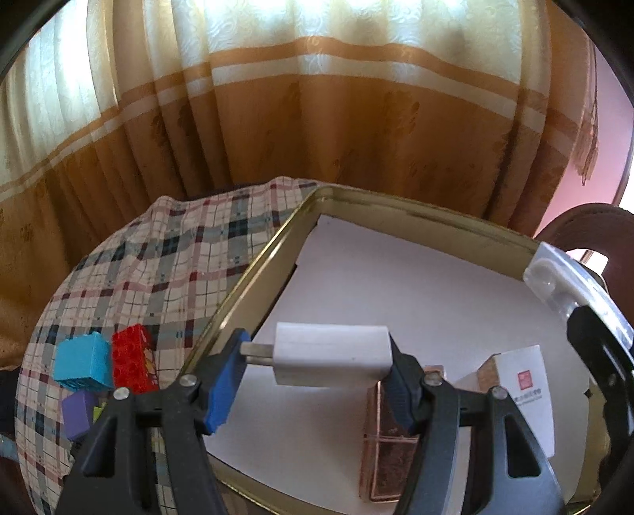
How far away from the viewer does pixel (191,129) sit? Use cm. Reply in plain English.
About 41.2 cm from the camera.
From the camera, how far is pixel (405,284)? Use cm. Reply in plain English.
Around 16.8 cm.
What is the distance between the camera and pixel (122,196)? Use cm. Reply in plain English.
Depth: 55.9 cm.
